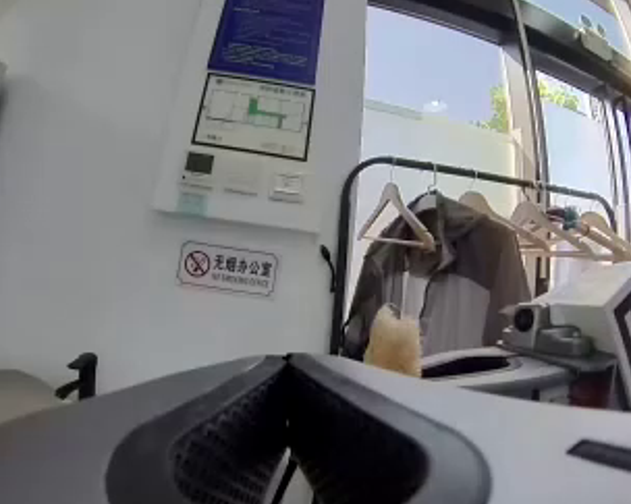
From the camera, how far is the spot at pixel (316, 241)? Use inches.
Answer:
32.1 in
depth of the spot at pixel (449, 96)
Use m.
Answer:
1.338 m
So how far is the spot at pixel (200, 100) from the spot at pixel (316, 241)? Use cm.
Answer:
49.8 cm
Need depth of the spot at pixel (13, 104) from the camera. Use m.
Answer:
0.643 m
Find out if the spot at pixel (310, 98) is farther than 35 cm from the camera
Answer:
yes
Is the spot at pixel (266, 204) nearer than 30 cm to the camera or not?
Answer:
no
